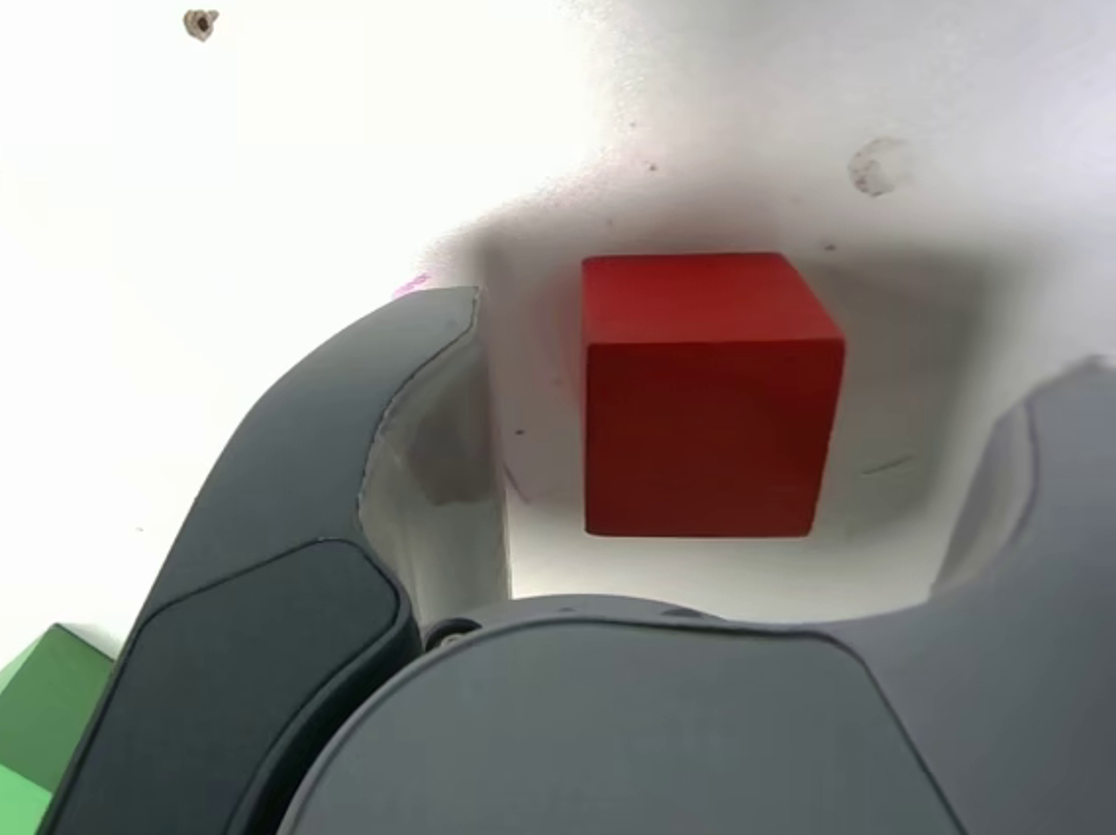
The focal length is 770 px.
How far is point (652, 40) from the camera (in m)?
0.135
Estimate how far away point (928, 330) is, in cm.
15.6
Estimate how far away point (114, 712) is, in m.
0.063
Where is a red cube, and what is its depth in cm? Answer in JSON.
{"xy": [709, 394], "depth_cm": 12.3}
